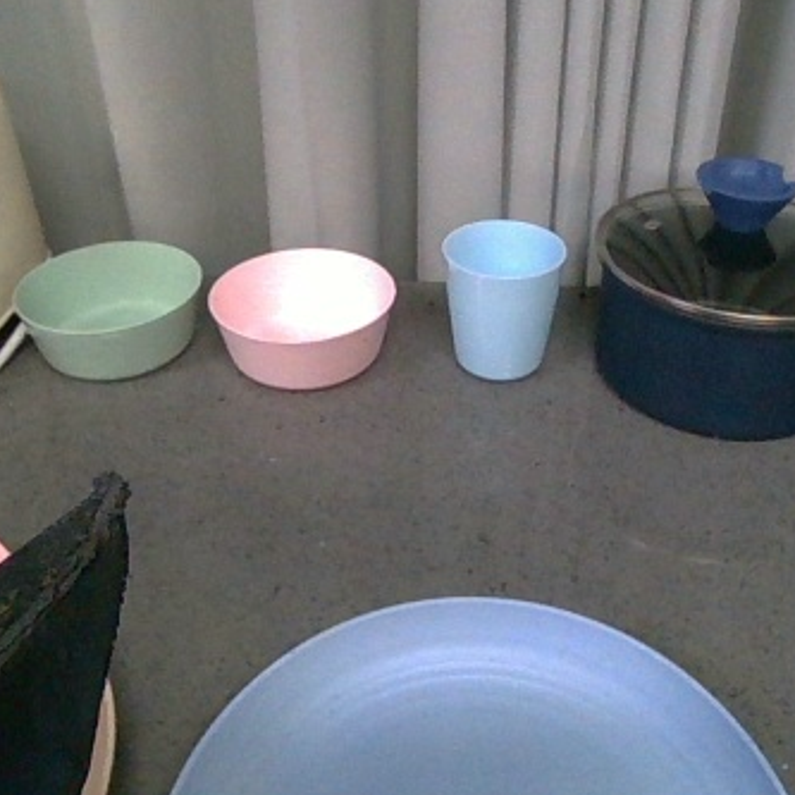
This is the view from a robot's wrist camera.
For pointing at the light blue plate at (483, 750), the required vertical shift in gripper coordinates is down.
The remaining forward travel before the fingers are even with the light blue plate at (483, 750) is 159 mm.
